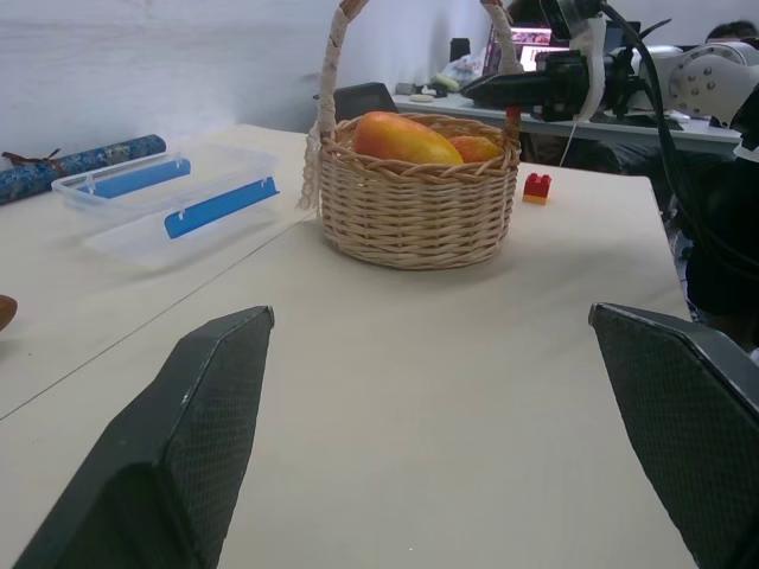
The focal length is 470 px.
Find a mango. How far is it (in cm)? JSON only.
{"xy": [386, 135], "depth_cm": 42.7}
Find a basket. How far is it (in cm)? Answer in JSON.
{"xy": [396, 213], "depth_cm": 39.4}
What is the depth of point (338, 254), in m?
0.444
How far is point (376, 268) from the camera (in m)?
0.422
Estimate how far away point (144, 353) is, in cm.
31.6
